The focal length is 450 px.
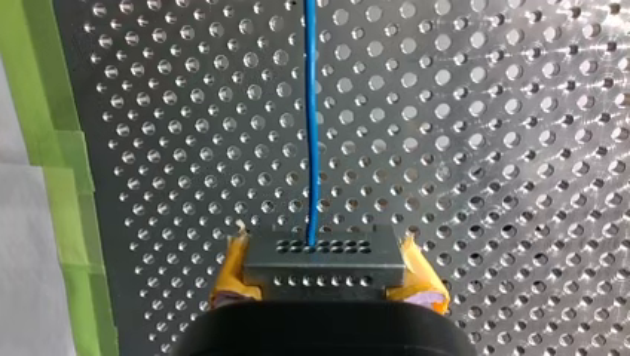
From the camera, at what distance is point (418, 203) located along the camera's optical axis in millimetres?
300

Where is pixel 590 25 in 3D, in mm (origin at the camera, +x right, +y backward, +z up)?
(153, -251, 92)

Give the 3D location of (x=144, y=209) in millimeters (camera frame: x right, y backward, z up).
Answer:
(-129, -336, -15)

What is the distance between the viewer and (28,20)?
30.8cm

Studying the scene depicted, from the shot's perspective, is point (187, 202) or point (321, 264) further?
point (187, 202)

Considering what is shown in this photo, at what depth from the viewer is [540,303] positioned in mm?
302

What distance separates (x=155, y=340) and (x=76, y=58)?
0.737 ft

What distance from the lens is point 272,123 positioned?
29.9 centimetres

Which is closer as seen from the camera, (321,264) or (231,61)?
(321,264)

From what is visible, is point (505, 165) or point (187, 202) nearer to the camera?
point (505, 165)

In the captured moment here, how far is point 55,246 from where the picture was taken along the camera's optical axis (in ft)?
1.18

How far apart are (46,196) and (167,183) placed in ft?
0.34

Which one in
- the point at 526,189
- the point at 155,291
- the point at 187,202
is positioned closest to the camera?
the point at 526,189

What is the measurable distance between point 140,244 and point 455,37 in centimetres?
26.6

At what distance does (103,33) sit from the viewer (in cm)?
30.2

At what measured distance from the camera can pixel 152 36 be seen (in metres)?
0.30

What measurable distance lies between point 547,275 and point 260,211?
198mm

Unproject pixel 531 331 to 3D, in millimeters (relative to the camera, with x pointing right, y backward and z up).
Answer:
(147, -309, -97)

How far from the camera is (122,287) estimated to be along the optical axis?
0.36 m

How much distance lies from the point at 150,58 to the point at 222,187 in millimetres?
98

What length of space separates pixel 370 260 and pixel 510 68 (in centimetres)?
20.4

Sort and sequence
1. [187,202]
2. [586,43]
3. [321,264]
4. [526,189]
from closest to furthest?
[321,264] < [586,43] < [526,189] < [187,202]

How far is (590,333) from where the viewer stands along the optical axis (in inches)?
11.90
